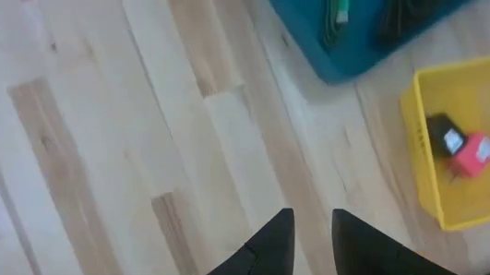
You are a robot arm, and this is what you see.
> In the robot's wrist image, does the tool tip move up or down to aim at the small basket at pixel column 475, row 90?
Up
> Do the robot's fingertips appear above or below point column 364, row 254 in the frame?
Above
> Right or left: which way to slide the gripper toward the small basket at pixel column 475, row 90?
Right
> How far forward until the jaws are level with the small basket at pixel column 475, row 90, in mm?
231 mm
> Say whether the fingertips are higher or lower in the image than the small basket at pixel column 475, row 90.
Lower
